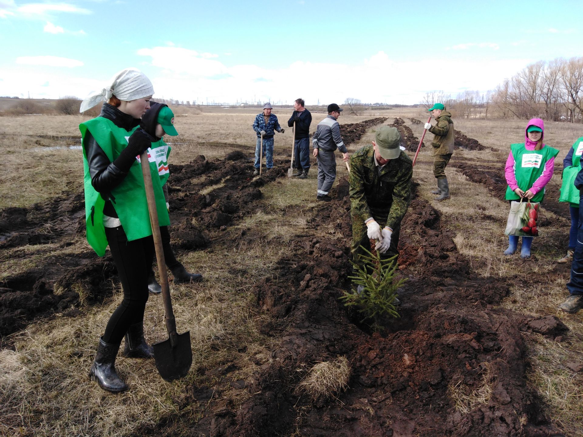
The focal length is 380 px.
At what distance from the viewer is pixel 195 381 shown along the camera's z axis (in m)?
2.91

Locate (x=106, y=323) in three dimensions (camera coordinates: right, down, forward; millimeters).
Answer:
(-1765, 996, 3607)

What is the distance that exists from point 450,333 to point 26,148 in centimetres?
1569

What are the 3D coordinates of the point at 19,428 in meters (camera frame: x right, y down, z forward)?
(-1.75, 1.35, 2.44)

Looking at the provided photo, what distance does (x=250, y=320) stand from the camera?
3736 mm

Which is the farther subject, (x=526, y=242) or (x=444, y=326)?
(x=526, y=242)

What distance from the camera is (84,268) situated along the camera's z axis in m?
4.39

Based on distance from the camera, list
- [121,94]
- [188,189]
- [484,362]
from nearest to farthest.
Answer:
[121,94] < [484,362] < [188,189]

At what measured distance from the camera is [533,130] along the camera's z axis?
16.3ft

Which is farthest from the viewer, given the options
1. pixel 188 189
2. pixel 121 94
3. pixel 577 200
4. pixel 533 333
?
pixel 188 189

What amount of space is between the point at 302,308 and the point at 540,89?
169 feet

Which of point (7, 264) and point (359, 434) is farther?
point (7, 264)

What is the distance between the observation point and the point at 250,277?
4602mm

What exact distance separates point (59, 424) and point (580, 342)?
4309 millimetres

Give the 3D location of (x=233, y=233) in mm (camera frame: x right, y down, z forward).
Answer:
(-948, 239, 6145)

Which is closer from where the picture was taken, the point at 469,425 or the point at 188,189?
the point at 469,425

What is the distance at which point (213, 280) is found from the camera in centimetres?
450

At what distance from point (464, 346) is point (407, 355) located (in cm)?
47

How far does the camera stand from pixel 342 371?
9.66 ft

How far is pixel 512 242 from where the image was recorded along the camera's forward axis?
5.45 metres

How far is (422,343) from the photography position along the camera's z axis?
316 centimetres

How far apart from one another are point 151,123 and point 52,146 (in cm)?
1437

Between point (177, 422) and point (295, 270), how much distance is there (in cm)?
248
